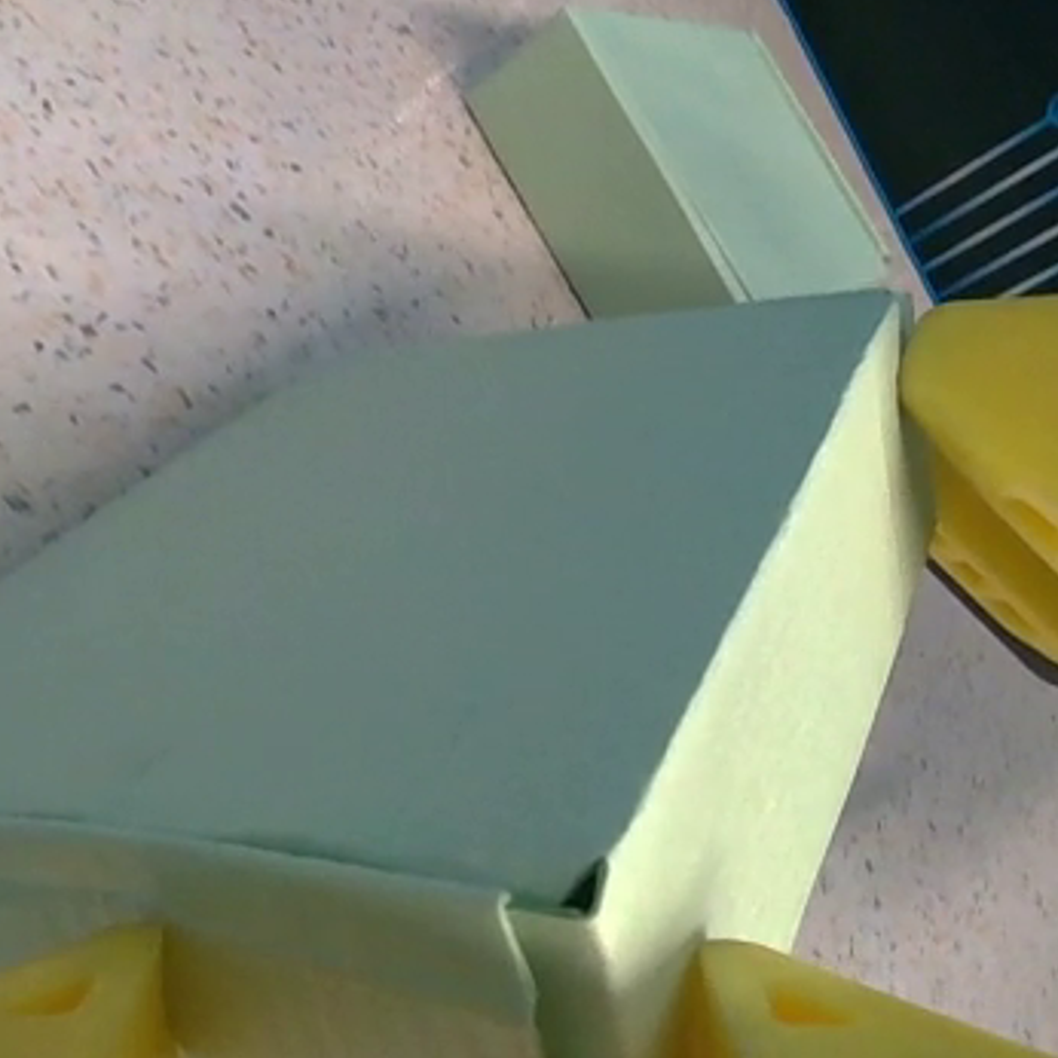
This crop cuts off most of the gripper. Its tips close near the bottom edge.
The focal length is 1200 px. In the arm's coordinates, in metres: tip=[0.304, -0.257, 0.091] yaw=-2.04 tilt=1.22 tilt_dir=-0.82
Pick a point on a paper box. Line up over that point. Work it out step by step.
Paper box: at (454, 695)
Spot straight below the gripper: (425, 1010)
Error right in the image ~ -0.003 m
Error up in the image ~ 0.024 m
Image right, in the arm's axes = (cos(yaw), sin(yaw)) = (cos(-2.04), sin(-2.04)) = (-0.452, -0.892)
Image up, in the arm's axes = (-sin(yaw), cos(yaw)) = (0.892, -0.452)
Move = error right * image right + error up * image up = -0.003 * (-0.452, -0.892) + 0.024 * (0.892, -0.452) = (0.023, -0.008) m
Target = tip + move = (0.304, -0.257) + (0.023, -0.008) = (0.327, -0.265) m
Distance to move = sqrt(0.023**2 + (-0.008)**2) = 0.024 m
Lined up already (within 0.02 m)? 0.024 >= 0.02, so no
